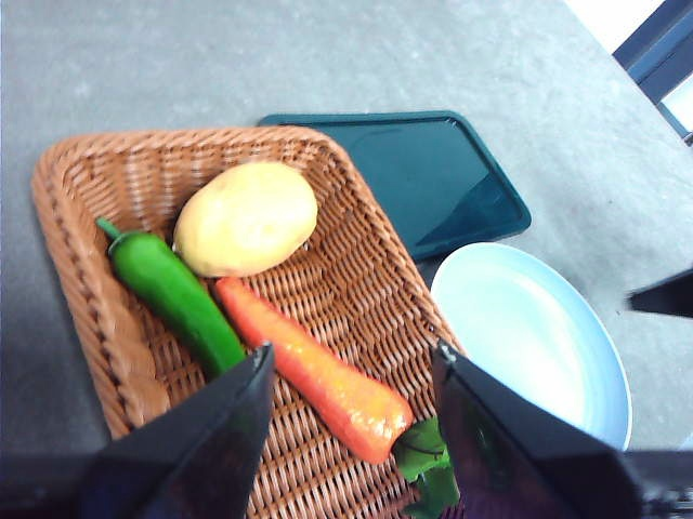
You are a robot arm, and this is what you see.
> Tell me the x, y and z of the green pepper as seen from the camera, in millimeters, with x forward, y left, z up.
(265, 98, -18)
> Output the position of the tan-yellow potato relative to the camera: x, y, z in millimeters, axes x forward, y left, z up.
(279, 61, 23)
> Output the position of the carrot relative to the camera: x, y, z in millimeters, axes x forward, y left, z up.
(276, 20, -62)
